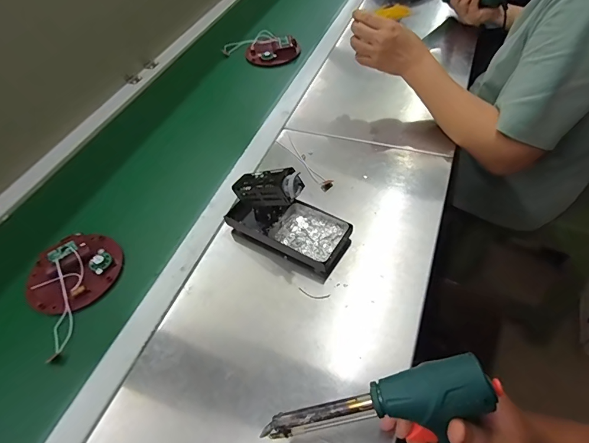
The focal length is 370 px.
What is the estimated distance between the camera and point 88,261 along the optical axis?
0.519 m

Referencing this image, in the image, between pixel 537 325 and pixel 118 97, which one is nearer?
pixel 118 97

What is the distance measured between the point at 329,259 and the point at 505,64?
470 mm

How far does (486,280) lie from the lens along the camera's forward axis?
109.2 centimetres

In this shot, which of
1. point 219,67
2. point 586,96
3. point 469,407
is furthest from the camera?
point 219,67

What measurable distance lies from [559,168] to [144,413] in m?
0.755

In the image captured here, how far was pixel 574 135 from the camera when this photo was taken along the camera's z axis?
0.598 m

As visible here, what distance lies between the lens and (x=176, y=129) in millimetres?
903

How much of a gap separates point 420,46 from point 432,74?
47 mm

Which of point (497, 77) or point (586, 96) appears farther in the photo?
point (497, 77)

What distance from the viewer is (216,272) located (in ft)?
1.647

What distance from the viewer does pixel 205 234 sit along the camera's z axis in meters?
0.544

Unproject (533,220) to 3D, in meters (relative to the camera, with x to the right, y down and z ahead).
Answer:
(0.511, -0.001, 0.763)

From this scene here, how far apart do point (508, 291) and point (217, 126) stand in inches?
37.85

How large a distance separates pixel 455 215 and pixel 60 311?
98.0 cm

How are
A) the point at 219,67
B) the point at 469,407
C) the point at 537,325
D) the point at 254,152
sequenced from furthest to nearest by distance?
the point at 537,325 → the point at 219,67 → the point at 254,152 → the point at 469,407

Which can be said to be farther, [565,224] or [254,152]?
[565,224]

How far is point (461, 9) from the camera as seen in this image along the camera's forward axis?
842 mm

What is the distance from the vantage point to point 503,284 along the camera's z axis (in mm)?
1090

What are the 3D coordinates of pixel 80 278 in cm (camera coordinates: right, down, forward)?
(-28.0, 7.5, 50.9)

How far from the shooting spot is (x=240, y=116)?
89.7 cm

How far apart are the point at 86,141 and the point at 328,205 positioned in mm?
548

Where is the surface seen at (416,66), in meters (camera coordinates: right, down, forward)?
(0.200, -0.251, 0.603)
